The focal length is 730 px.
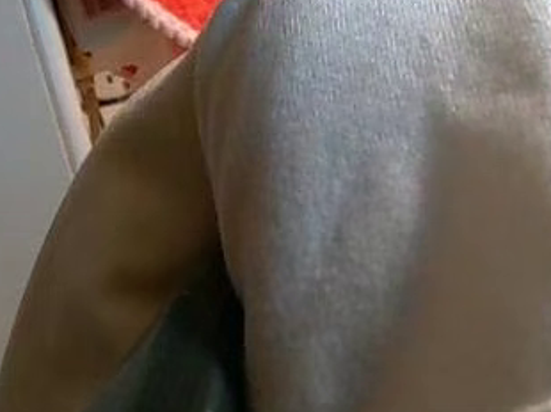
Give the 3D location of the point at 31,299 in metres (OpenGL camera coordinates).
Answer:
(-0.035, -0.014, -0.107)

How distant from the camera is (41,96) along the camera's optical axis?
0.329 m

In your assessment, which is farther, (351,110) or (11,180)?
(11,180)

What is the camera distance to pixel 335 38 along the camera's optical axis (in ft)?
0.242

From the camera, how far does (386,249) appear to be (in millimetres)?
66

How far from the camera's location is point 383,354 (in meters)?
0.062

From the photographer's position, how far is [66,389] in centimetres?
10.1

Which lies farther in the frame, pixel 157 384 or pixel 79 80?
pixel 79 80

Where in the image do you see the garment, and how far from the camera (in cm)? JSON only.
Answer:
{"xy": [423, 222], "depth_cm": 6.6}

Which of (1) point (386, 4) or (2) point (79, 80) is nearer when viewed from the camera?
(1) point (386, 4)

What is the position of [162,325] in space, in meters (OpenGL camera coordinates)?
(-0.011, -0.012, -0.075)

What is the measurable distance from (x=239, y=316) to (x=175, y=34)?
12.88 inches

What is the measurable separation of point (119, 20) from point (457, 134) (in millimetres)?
349

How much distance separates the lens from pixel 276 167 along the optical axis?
6.9 cm

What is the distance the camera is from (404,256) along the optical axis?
0.065 meters

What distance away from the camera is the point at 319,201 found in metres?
0.068

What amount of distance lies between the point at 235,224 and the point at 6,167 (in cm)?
27.9
